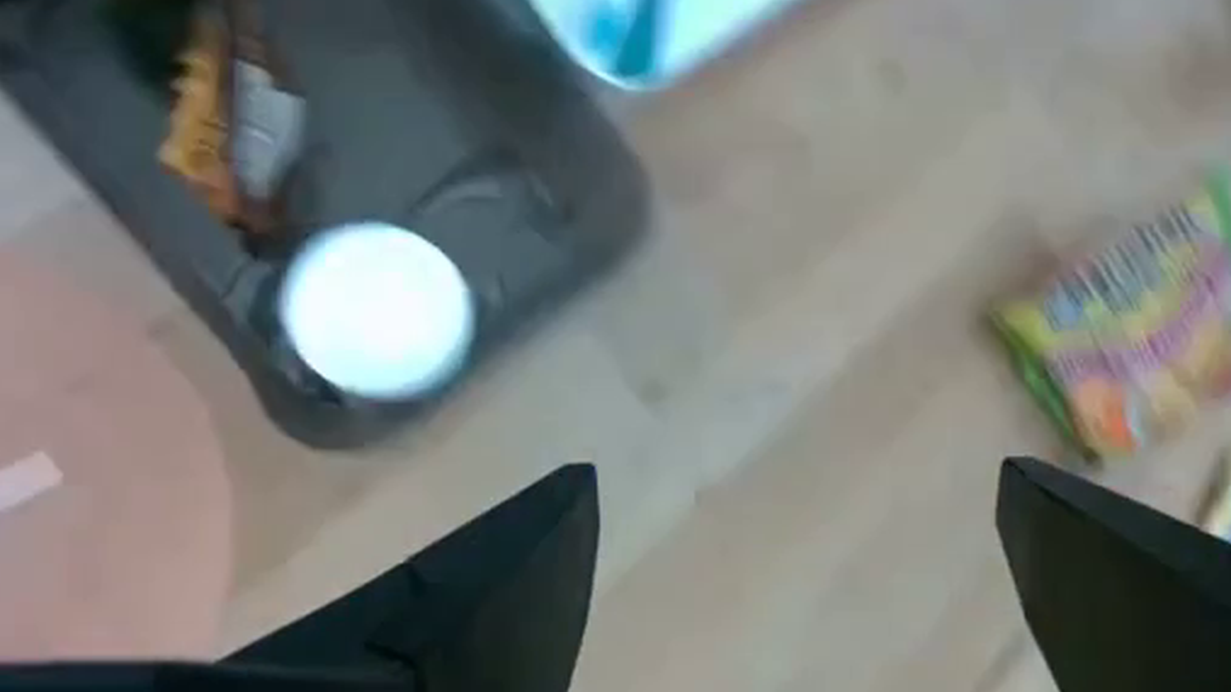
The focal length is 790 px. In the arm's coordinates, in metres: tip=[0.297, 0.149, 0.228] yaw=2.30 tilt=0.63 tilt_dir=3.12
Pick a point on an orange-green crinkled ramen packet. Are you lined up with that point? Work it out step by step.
Orange-green crinkled ramen packet: pixel (1144, 341)
Spot straight below the gripper: (490, 445)
Error right in the image ~ 0.328 m
Error up in the image ~ 0.052 m
Image right, in the arm's axes = (cos(yaw), sin(yaw)) = (cos(2.30), sin(2.30)) = (-0.666, 0.746)
Image up, in the arm's axes = (-sin(yaw), cos(yaw)) = (-0.746, -0.666)
Move = error right * image right + error up * image up = 0.328 * (-0.666, 0.746) + 0.052 * (-0.746, -0.666) = (-0.257, 0.210) m
Goal = tip + move = (0.297, 0.149) + (-0.257, 0.210) = (0.040, 0.359) m
Length of the move = sqrt((-0.257)**2 + 0.210**2) = 0.332 m
Lined up (within 0.02 m)? 0.332 >= 0.02, so no
